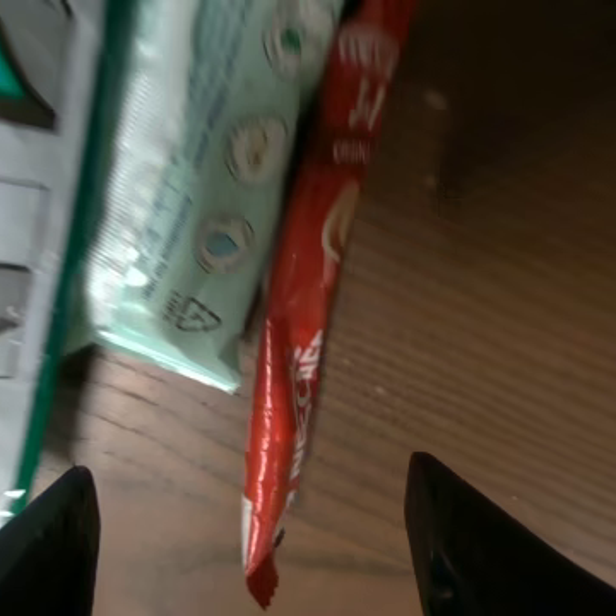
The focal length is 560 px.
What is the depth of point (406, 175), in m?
0.13
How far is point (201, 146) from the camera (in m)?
0.10
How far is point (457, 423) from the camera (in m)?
0.16
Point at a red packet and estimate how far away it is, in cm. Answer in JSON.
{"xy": [372, 35], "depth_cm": 9.9}
